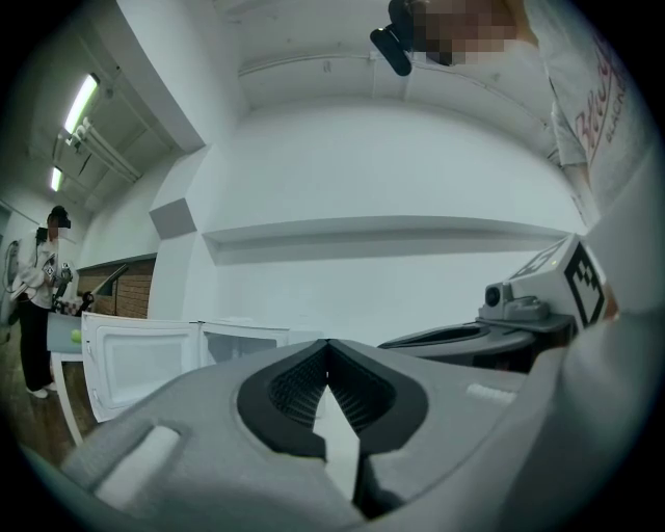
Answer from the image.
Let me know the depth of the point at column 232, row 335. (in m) 0.419 meters
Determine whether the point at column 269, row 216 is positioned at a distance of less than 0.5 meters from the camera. Nope
